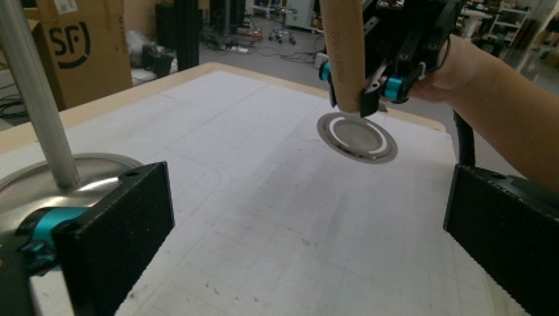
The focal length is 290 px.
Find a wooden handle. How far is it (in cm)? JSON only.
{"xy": [340, 36], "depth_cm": 16.4}
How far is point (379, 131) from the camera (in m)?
0.497
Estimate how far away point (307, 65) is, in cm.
309.9
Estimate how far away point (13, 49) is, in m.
0.197
